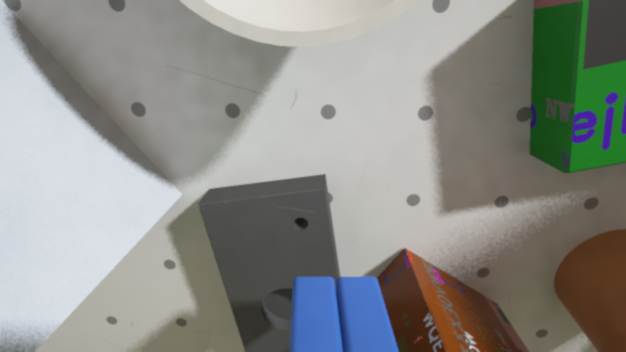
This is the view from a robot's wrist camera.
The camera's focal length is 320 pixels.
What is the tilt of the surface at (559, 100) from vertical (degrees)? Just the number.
0
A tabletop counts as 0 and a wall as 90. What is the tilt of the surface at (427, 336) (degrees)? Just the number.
90
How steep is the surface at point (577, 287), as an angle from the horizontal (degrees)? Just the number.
84
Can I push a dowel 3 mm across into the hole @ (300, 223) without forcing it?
yes
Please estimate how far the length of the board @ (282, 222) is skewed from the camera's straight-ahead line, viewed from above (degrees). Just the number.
13
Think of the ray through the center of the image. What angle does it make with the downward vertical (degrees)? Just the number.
23
